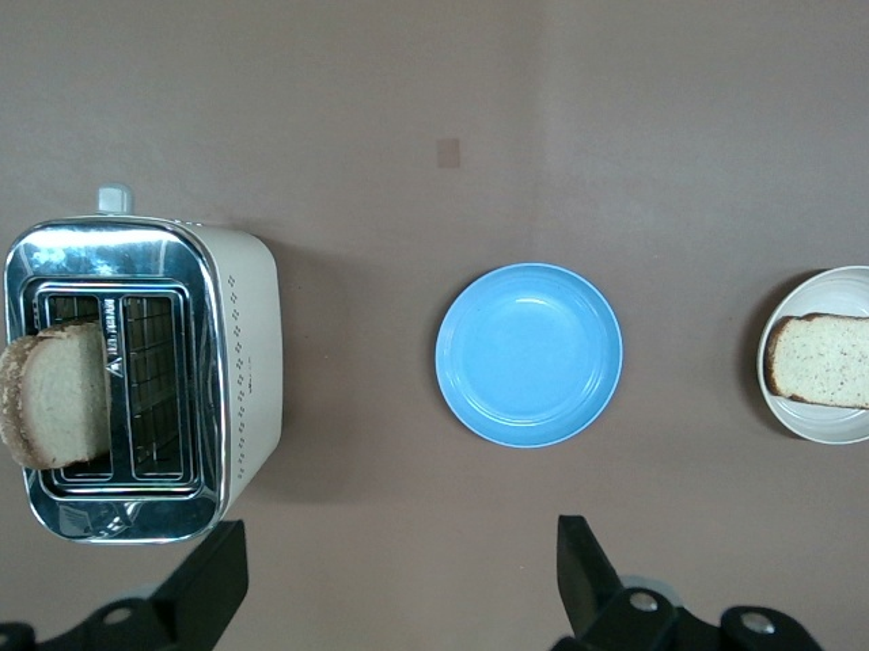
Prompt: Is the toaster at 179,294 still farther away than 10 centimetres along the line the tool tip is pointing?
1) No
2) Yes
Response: 2) Yes

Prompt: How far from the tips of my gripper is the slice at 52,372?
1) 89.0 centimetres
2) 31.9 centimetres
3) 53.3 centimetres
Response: 2) 31.9 centimetres

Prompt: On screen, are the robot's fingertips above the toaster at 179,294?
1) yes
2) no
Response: 2) no

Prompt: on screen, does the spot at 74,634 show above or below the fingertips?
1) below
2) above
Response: 1) below

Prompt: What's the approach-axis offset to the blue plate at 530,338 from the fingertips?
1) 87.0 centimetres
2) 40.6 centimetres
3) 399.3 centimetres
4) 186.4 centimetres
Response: 2) 40.6 centimetres

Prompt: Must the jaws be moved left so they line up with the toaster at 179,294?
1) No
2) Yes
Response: 2) Yes

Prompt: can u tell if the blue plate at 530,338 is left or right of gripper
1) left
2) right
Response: 2) right

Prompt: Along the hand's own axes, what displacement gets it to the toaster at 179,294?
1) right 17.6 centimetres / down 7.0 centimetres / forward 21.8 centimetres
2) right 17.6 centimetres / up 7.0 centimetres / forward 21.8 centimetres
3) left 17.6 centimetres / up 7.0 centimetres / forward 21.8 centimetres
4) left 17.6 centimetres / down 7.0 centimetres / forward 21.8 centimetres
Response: 3) left 17.6 centimetres / up 7.0 centimetres / forward 21.8 centimetres

